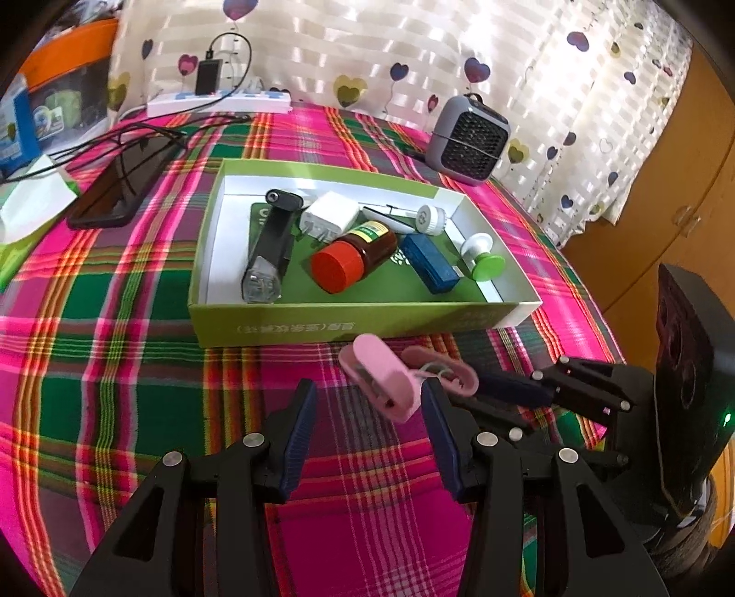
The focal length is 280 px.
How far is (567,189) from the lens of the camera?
712 mm

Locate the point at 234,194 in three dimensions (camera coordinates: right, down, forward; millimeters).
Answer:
(-110, -97, 202)

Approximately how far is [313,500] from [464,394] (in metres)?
0.095

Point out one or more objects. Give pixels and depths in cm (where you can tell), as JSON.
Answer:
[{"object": "white-and-green knob", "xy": [484, 257], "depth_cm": 21.5}, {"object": "green box", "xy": [322, 321], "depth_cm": 13.4}, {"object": "white power strip", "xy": [257, 103], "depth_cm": 33.7}, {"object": "black torch", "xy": [268, 247], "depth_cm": 14.4}, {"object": "wooden cabinet", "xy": [665, 207]}, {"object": "grey fan heater", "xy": [467, 137], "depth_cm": 32.8}]

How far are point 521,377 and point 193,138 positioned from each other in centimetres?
40.5

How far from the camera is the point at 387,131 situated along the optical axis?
0.462 meters

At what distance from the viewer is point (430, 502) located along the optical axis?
0.118m

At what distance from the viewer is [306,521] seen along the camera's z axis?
0.097m

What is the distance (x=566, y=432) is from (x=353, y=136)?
0.459 metres

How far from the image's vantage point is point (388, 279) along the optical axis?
0.199m

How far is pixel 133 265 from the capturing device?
0.451ft

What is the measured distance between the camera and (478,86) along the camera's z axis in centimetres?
45.1

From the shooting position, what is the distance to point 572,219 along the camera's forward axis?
0.755 m

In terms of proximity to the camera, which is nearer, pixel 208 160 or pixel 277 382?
pixel 277 382

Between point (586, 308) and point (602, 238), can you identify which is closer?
point (586, 308)

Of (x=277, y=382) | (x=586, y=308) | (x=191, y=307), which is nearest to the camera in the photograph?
(x=191, y=307)

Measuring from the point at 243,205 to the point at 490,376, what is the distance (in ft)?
0.706

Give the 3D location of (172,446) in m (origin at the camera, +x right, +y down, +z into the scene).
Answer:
(-0.088, 0.061, 0.095)
